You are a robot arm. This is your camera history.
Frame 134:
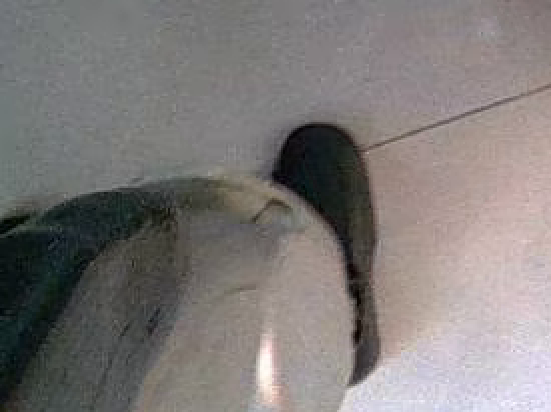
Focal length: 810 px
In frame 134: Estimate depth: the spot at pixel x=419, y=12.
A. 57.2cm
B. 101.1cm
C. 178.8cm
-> A
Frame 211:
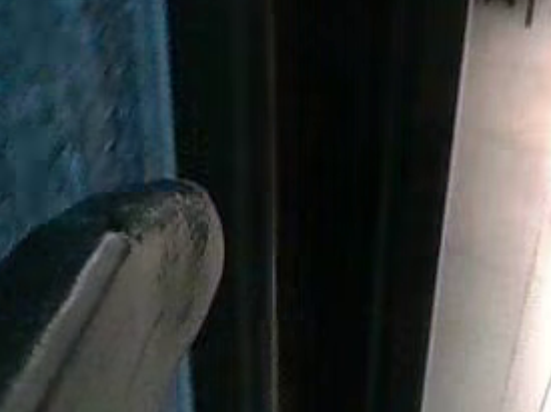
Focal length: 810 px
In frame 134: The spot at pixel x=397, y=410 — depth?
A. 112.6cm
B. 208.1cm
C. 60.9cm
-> C
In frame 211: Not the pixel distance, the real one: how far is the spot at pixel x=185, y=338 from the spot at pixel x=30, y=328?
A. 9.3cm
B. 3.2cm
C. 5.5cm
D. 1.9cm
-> B
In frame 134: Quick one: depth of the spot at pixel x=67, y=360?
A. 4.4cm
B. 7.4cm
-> B
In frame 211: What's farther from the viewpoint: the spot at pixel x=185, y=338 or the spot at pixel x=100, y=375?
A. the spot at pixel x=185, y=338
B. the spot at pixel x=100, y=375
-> A
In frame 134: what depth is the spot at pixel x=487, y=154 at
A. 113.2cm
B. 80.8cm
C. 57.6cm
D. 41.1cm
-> C
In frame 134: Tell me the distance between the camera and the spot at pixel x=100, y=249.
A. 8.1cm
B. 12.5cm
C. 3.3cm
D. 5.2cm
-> A
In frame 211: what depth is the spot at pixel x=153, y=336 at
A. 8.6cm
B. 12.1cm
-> A
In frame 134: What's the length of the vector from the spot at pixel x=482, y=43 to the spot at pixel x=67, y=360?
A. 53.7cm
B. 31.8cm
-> A
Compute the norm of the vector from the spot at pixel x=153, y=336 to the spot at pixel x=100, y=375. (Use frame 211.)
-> 1.3cm
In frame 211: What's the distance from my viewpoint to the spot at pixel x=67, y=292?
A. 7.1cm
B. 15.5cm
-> A
